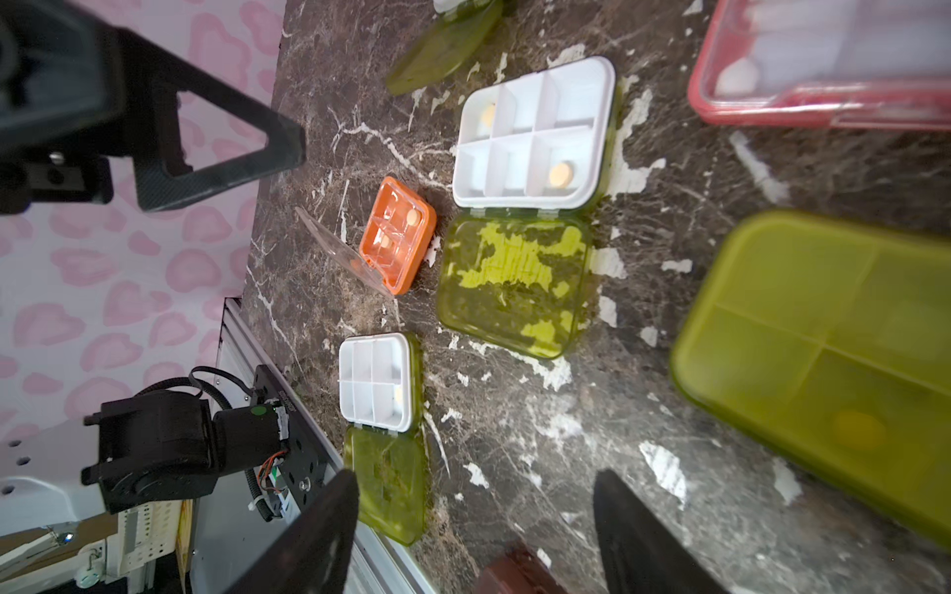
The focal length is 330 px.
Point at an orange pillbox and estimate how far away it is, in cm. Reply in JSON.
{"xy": [396, 236], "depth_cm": 25.7}
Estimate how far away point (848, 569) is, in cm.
10.8
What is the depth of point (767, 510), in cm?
12.2
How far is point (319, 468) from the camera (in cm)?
32.8
